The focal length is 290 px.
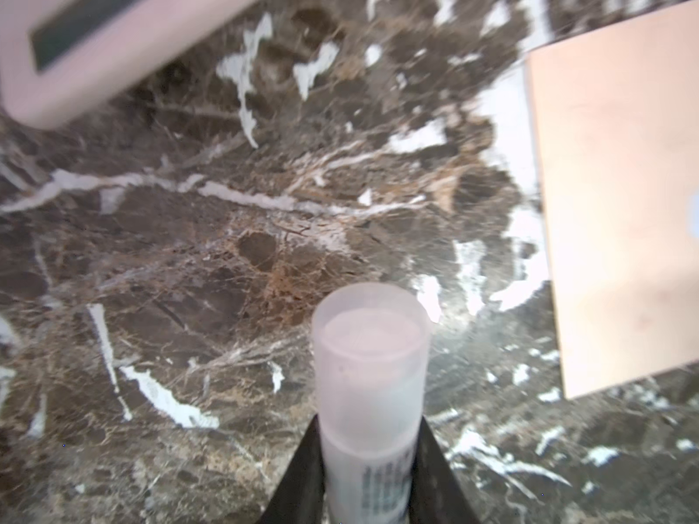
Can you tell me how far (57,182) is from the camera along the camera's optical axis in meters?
0.121

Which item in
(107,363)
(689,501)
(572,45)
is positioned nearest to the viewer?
(572,45)

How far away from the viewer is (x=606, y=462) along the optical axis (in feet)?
0.544

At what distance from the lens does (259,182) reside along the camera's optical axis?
0.405 feet

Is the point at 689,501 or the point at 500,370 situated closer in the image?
the point at 500,370

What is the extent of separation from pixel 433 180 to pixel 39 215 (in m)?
0.160

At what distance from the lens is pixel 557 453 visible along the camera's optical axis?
0.162 m

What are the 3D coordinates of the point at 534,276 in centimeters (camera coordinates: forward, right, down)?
(13.7, 9.0, 0.6)

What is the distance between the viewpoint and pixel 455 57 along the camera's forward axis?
115mm

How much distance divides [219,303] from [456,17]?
14.7 cm

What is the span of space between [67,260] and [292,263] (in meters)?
0.091

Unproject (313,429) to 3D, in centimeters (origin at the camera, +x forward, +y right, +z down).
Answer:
(8.5, -1.0, 4.5)

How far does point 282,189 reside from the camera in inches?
4.90

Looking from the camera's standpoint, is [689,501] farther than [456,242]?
Yes

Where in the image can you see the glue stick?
[369, 363]

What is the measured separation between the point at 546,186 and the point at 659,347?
0.351ft

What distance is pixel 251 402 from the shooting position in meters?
0.146

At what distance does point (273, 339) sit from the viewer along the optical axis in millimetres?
139
